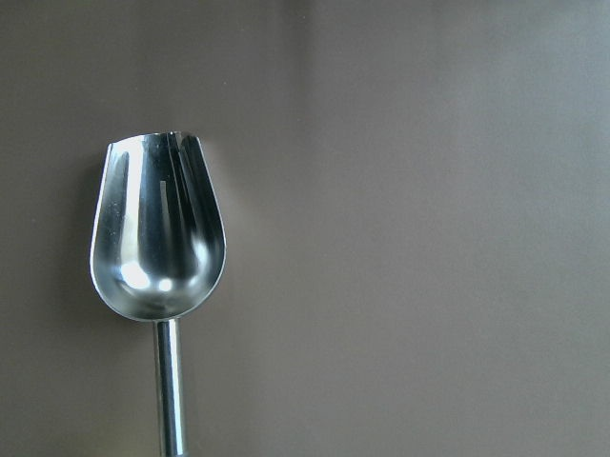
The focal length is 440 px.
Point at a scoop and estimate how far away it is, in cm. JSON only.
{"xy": [156, 238], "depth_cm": 33.2}
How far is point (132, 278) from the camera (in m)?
0.325
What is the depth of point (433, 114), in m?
0.357
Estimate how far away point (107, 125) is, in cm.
35.7
